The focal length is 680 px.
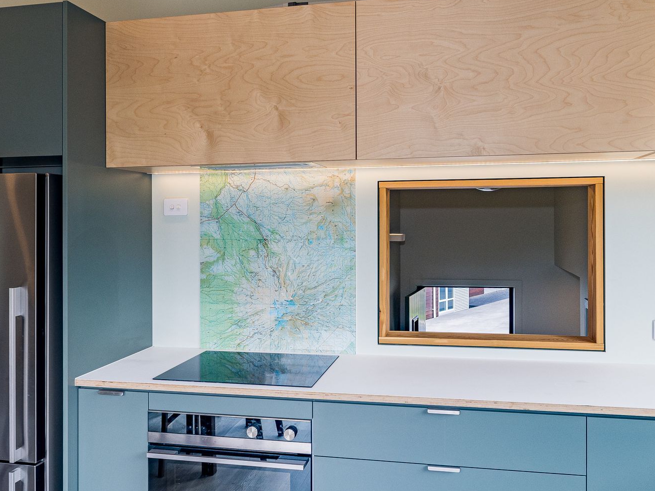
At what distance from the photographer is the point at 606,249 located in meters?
2.61

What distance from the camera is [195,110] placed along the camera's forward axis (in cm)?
247

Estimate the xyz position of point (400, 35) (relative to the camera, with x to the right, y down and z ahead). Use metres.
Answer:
(0.24, -0.72, 2.33)

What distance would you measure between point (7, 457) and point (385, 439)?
1.25 metres

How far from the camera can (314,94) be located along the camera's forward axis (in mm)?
2388

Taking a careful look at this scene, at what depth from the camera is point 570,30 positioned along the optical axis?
2.23 metres

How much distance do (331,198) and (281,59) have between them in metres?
0.62

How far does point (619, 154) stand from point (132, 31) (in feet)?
5.83

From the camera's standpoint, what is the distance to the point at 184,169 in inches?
109

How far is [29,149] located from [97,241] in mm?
409

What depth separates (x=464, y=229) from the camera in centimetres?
274

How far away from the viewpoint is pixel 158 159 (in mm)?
2503

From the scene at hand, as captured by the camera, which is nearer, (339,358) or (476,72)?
(476,72)

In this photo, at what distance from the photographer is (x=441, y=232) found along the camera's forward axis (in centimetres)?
275

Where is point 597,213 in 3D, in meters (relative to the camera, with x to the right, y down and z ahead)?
(1.00, -0.12, 2.62)

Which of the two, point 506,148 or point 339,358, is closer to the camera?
point 506,148

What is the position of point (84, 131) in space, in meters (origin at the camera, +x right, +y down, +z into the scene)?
(-0.87, -0.41, 2.38)

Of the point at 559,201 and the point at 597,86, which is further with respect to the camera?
the point at 559,201

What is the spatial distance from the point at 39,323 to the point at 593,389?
71.2 inches

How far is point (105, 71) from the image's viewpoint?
100 inches

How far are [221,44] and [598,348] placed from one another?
1776mm
